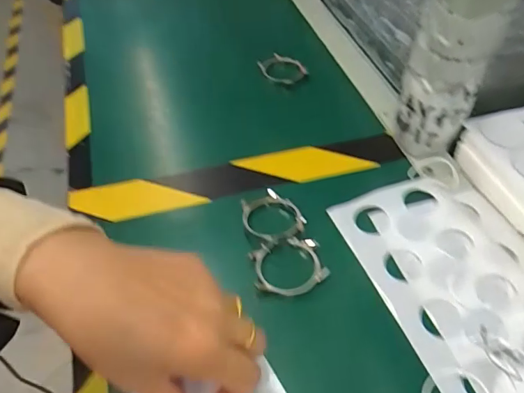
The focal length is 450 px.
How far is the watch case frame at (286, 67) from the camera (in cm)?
49.8
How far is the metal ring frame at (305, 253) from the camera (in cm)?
32.7
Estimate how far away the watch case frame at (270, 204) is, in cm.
35.6
